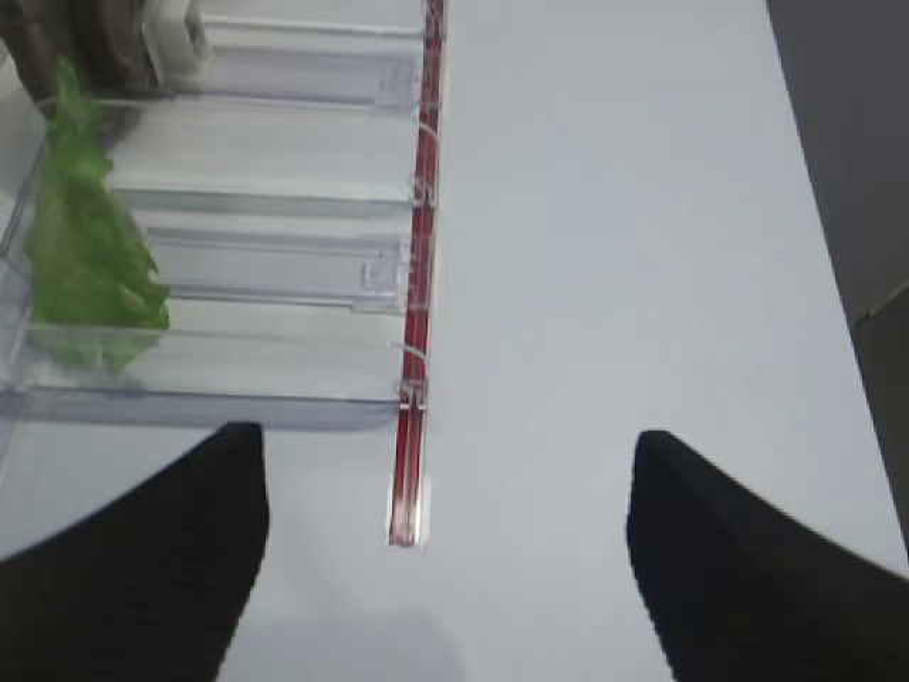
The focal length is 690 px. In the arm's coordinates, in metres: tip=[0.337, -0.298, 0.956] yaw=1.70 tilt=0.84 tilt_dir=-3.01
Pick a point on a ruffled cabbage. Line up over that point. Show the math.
Ruffled cabbage: at (85, 242)
Spot straight below the gripper: (453, 571)
Error right in the image: about -0.128 m
Error up in the image: about 0.100 m
Image right, in the arm's axes = (cos(yaw), sin(yaw)) = (cos(1.70), sin(1.70)) = (-0.129, 0.992)
Image up, in the arm's axes = (-sin(yaw), cos(yaw)) = (-0.992, -0.129)
Move = error right * image right + error up * image up = -0.128 * (-0.129, 0.992) + 0.100 * (-0.992, -0.129) = (-0.083, -0.140) m
Goal = tip + move = (0.337, -0.298) + (-0.083, -0.140) = (0.254, -0.438) m
Length of the move = sqrt((-0.083)^2 + (-0.140)^2) = 0.163 m
Lined up to begin with (within 0.02 m)? 0.163 >= 0.02, so no
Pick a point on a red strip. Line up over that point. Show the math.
Red strip: at (416, 428)
Spot straight below the gripper: (453, 571)
Error right in the image: about -0.016 m
Error up in the image: about 0.058 m
Image right, in the arm's axes = (cos(yaw), sin(yaw)) = (cos(1.70), sin(1.70)) = (-0.129, 0.992)
Image up, in the arm's axes = (-sin(yaw), cos(yaw)) = (-0.992, -0.129)
Move = error right * image right + error up * image up = -0.016 * (-0.129, 0.992) + 0.058 * (-0.992, -0.129) = (-0.055, -0.023) m
Goal = tip + move = (0.337, -0.298) + (-0.055, -0.023) = (0.282, -0.321) m
Length of the move = sqrt((-0.055)^2 + (-0.023)^2) = 0.060 m
Lined up to begin with (within 0.02 m)? 0.060 >= 0.02, so no
